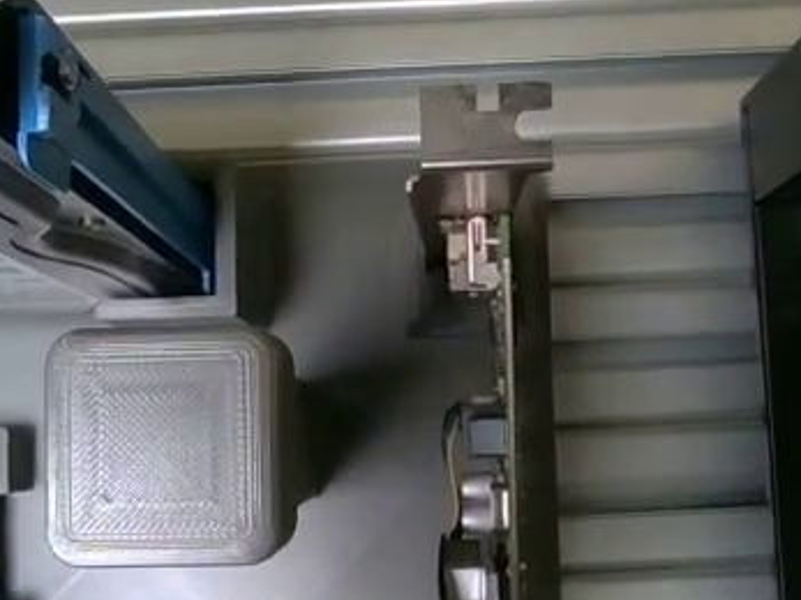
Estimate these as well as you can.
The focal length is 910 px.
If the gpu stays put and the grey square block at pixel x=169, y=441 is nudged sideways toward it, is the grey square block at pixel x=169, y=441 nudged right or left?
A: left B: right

B

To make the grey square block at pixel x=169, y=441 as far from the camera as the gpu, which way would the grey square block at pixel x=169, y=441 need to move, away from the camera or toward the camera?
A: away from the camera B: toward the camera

A

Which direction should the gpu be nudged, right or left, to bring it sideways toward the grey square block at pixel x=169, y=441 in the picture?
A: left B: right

A

